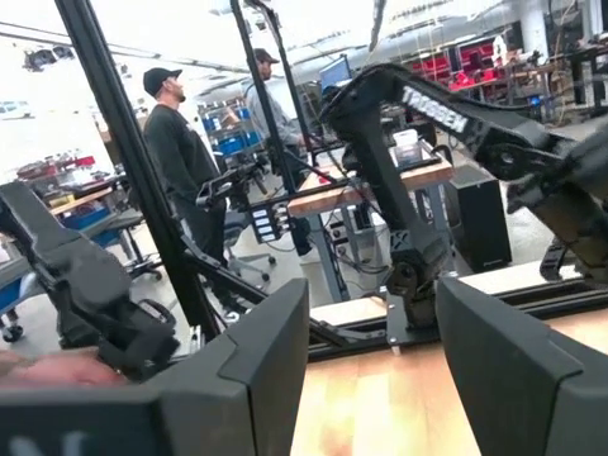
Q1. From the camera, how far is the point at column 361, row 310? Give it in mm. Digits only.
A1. 781

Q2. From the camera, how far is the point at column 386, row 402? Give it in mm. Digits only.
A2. 544

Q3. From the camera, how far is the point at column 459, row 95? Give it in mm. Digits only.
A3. 492

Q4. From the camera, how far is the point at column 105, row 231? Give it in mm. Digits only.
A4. 3799

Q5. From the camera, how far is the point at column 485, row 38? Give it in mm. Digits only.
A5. 4837

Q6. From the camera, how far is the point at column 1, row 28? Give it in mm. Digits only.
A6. 3324

